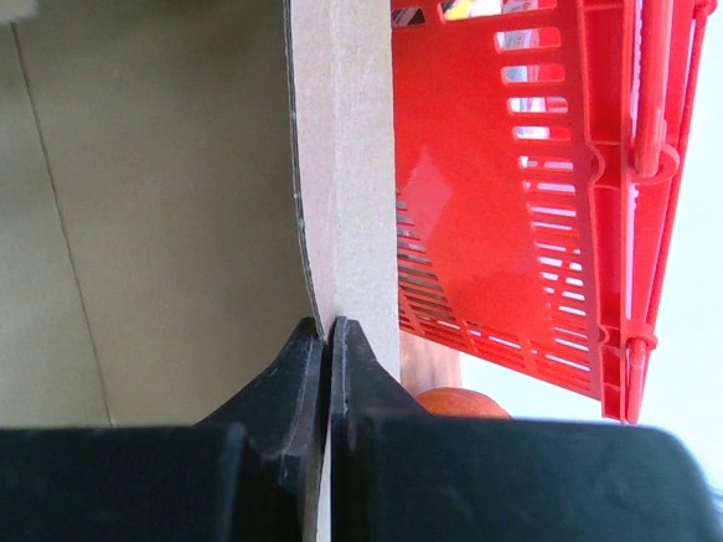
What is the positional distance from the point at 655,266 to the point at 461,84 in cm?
35.1

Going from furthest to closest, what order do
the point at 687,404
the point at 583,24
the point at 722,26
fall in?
the point at 687,404
the point at 722,26
the point at 583,24

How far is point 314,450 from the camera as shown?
86 millimetres

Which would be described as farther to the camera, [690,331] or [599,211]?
[690,331]

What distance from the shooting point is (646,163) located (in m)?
0.20

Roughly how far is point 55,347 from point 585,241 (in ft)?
0.88

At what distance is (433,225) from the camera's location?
1.076 ft

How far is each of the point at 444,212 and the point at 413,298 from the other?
5.31 inches

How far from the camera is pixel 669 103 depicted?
1.685ft

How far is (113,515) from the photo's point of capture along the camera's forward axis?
1.17 inches

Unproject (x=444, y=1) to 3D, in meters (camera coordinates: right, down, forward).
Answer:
(0.031, -0.102, 0.202)

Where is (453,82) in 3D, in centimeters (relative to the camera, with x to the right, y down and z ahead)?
(3.8, -7.9, 22.6)

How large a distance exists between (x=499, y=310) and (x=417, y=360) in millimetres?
295

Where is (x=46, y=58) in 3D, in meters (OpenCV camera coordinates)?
(-0.144, -0.097, 0.231)

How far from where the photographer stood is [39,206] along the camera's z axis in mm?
239

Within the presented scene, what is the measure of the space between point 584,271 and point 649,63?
0.13 meters

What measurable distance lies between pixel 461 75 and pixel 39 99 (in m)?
0.19

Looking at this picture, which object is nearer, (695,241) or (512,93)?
(512,93)

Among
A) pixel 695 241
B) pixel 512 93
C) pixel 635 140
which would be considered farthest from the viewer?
pixel 695 241

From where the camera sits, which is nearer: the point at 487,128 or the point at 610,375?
the point at 487,128

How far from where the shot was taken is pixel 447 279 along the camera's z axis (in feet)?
1.25

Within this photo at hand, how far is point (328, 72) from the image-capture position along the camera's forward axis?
119mm

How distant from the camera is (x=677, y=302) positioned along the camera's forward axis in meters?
0.64
